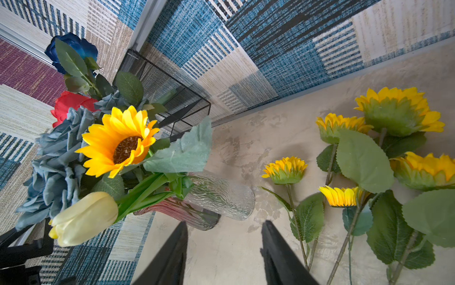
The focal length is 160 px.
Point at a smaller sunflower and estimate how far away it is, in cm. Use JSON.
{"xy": [335, 123], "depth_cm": 28.3}
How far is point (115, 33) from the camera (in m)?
0.46
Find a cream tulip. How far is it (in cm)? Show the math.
Position in the image: (89, 217)
Opposite edges: (73, 205), (94, 236)
Apparent span = sqrt((94 - 73)^2 + (236 - 205)^2) = 37 px
Physical span: about 3.1 cm
Distance = focal length * physical span / apparent span = 160 * 3.1 / 37 = 13.4 cm
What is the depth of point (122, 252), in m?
0.73
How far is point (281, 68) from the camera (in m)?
0.43
